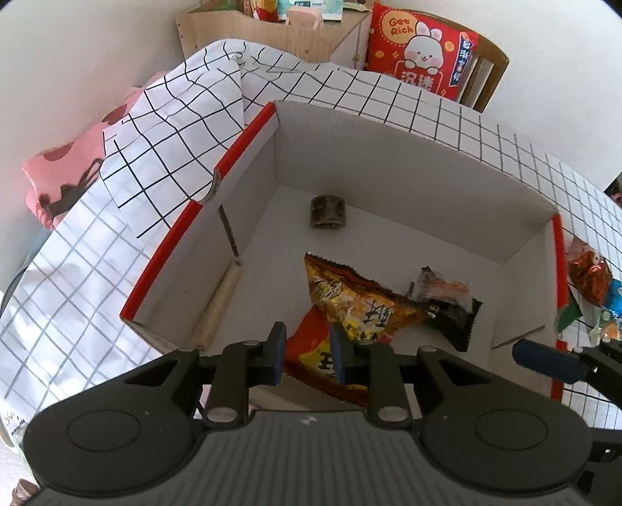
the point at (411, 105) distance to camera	0.399 meters
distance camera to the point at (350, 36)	0.538 meters
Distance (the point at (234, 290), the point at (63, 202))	0.283 meters
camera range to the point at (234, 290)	0.260 meters
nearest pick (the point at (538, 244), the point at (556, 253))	the point at (556, 253)
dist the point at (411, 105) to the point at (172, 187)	0.372 meters
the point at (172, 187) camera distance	0.306 meters
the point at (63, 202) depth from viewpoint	0.281 meters
